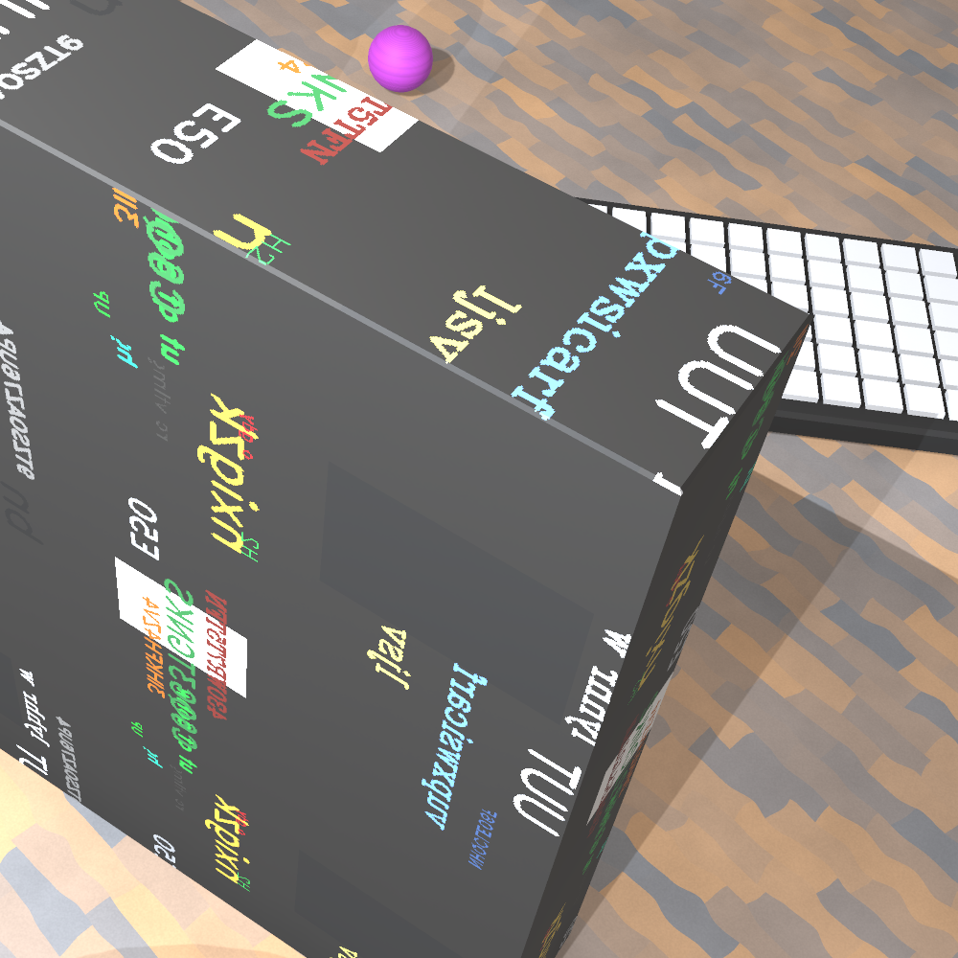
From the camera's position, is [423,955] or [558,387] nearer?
[558,387]

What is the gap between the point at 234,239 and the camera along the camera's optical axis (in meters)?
0.305

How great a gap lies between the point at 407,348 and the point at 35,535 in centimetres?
17.8

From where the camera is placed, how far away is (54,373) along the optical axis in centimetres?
36.9

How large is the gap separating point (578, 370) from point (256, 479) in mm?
91

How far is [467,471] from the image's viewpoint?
30.7 centimetres

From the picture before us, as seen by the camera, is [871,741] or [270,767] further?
[871,741]

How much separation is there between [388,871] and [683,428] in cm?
20.4

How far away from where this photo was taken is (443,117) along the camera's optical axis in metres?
0.814

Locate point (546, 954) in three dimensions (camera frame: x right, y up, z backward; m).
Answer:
(0.021, -0.149, -0.493)

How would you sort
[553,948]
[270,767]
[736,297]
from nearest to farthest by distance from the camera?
[736,297], [270,767], [553,948]

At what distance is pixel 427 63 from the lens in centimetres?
80.6

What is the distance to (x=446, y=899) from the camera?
431mm

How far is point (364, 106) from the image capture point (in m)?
0.337

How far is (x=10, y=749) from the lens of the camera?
0.546 meters

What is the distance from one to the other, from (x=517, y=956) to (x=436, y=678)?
4.34 inches

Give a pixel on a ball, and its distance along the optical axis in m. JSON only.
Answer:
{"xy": [400, 58], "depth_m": 0.797}

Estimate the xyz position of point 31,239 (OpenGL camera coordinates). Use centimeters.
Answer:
(-9.7, 5.2, -33.9)
